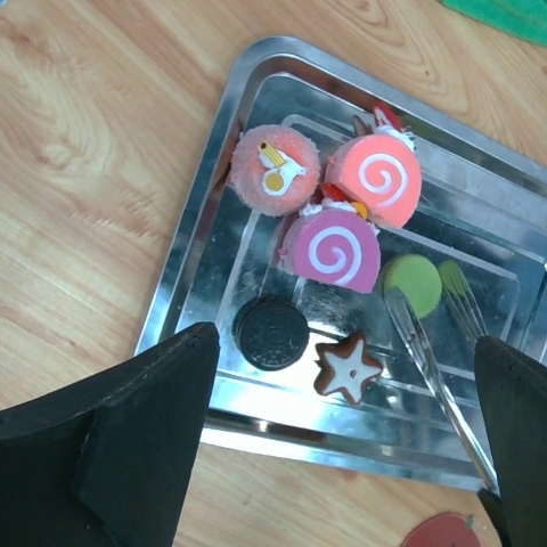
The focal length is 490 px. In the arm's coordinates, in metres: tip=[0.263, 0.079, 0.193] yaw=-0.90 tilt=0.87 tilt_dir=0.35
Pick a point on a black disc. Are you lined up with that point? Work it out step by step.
Black disc: pixel (269, 321)
Spot straight below the gripper: (248, 288)
Offset right in the image ~ 0.011 m
Offset up in the image ~ -0.020 m
Image right, in the arm's axes = (cos(yaw), sin(yaw)) = (cos(-0.90), sin(-0.90)) = (0.622, -0.783)
Image up, in the arm's axes = (-sin(yaw), cos(yaw)) = (0.783, 0.622)
Move = offset right * image right + offset up * image up = 0.011 * (0.622, -0.783) + (-0.020) * (0.783, 0.622) = (-0.009, -0.021) m
Target = tip + move = (0.263, 0.079) + (-0.009, -0.021) = (0.254, 0.058) m
Distance to move = sqrt((-0.009)**2 + (-0.021)**2) = 0.023 m
Lined up (within 0.02 m)? 0.023 >= 0.02, so no
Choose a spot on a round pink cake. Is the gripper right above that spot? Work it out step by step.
Round pink cake: pixel (276, 202)
Spot straight below the gripper: (248, 288)
Offset right in the image ~ 0.011 m
Offset up in the image ~ 0.054 m
Image right, in the arm's axes = (cos(yaw), sin(yaw)) = (cos(-0.90), sin(-0.90)) = (0.622, -0.783)
Image up, in the arm's axes = (-sin(yaw), cos(yaw)) = (0.783, 0.622)
Move = offset right * image right + offset up * image up = 0.011 * (0.622, -0.783) + 0.054 * (0.783, 0.622) = (0.049, 0.025) m
Target = tip + move = (0.263, 0.079) + (0.049, 0.025) = (0.312, 0.104) m
Distance to move = sqrt(0.049**2 + 0.025**2) = 0.055 m
Lined up (within 0.02 m)? 0.055 >= 0.02, so no
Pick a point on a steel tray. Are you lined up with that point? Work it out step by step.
Steel tray: pixel (531, 233)
Spot straight below the gripper: (248, 288)
Offset right in the image ~ 0.225 m
Offset up in the image ~ 0.042 m
Image right, in the arm's axes = (cos(yaw), sin(yaw)) = (cos(-0.90), sin(-0.90)) = (0.622, -0.783)
Image up, in the arm's axes = (-sin(yaw), cos(yaw)) = (0.783, 0.622)
Move = offset right * image right + offset up * image up = 0.225 * (0.622, -0.783) + 0.042 * (0.783, 0.622) = (0.173, -0.150) m
Target = tip + move = (0.263, 0.079) + (0.173, -0.150) = (0.436, -0.071) m
Distance to move = sqrt(0.173**2 + (-0.150)**2) = 0.229 m
Lined up (within 0.02 m)? 0.229 >= 0.02, so no
